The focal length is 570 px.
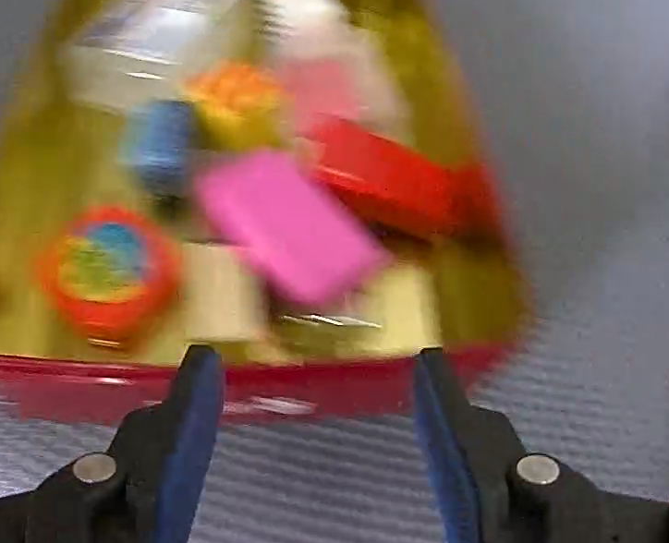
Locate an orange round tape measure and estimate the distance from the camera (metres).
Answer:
[108,273], 0.187 metres

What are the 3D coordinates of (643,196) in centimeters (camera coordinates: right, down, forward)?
(15.1, -3.3, 24.4)

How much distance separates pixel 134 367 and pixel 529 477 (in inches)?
4.19

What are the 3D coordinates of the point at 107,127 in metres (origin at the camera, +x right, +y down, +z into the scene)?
(-0.106, -0.066, 0.243)

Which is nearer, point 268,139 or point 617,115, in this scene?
point 268,139

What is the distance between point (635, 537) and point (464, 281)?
0.479ft

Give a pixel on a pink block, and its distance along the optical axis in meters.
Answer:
(288,231), 0.183 meters

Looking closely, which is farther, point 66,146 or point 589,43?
point 589,43

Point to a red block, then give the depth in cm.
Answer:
(390, 171), 21.0 cm

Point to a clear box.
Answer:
(159, 23)

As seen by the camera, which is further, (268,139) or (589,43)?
(589,43)

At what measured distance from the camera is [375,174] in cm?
20.5

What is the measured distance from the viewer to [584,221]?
0.770ft

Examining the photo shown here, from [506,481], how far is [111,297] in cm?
14.8

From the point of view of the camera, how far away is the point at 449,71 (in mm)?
217

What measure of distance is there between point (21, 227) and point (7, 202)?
0.053 feet

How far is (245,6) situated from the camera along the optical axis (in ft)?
0.877

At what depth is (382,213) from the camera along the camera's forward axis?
0.697 feet

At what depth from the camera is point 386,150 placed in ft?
0.700

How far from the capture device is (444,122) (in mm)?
219

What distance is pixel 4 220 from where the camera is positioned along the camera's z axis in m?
0.177
